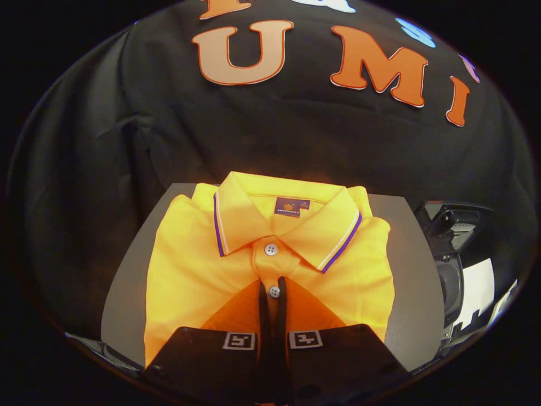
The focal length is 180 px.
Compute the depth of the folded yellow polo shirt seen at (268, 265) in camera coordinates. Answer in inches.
6.5 inches
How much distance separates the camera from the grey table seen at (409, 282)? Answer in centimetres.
15.0 centimetres
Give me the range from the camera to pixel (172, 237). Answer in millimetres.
192 millimetres
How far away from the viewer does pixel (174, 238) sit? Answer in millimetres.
191 millimetres
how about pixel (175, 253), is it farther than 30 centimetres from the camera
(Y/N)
N
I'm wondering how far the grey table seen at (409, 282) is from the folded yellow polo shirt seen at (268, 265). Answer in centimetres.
17.7 centimetres
